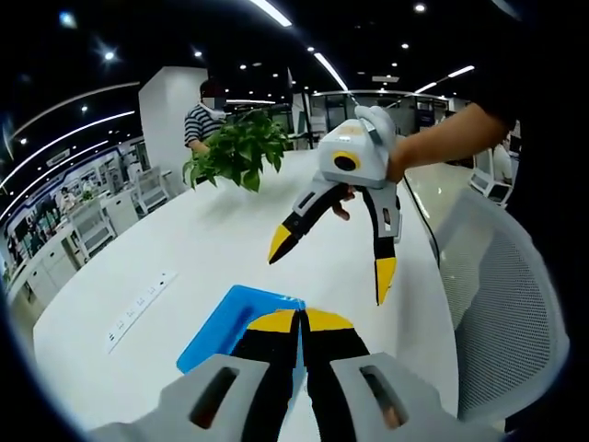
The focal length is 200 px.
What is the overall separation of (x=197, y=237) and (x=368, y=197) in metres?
0.519

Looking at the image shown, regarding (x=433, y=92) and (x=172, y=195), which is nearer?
(x=172, y=195)

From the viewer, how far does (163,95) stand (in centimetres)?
199.1

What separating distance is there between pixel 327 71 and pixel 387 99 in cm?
199.3

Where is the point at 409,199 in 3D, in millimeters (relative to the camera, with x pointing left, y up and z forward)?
(-383, 78, 597)

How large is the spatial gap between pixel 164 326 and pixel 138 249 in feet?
1.365

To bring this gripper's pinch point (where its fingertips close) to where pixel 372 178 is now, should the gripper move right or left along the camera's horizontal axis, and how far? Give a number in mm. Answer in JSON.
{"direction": "right", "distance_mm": 72}

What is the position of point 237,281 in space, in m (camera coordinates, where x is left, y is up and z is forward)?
(0.123, -0.120, 0.367)

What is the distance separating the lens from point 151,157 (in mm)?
2476

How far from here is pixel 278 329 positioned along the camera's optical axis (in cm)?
8.3

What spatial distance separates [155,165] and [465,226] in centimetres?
367.7

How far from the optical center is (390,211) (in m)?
0.194

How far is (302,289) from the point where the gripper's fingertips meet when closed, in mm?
226

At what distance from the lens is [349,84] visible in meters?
4.436

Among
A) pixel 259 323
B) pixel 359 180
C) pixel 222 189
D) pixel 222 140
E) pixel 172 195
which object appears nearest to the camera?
pixel 259 323

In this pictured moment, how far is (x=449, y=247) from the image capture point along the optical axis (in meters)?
0.329

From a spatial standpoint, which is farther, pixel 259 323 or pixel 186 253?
pixel 186 253

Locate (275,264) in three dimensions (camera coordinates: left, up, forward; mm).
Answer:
(49, -90, 403)

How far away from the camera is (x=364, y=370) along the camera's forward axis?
0.165 ft

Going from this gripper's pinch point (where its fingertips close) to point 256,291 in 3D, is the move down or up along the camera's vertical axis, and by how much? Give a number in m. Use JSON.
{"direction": "down", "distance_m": 0.046}

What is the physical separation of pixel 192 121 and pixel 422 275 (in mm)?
1626

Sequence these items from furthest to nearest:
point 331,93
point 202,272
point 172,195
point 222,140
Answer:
point 331,93 > point 172,195 > point 222,140 > point 202,272

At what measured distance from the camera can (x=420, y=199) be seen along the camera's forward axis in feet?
7.704

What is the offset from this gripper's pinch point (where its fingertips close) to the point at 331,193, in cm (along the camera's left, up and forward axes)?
(-3.6, 9.2, 11.5)

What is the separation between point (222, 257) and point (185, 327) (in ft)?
0.673

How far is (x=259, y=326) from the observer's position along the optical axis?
84 mm
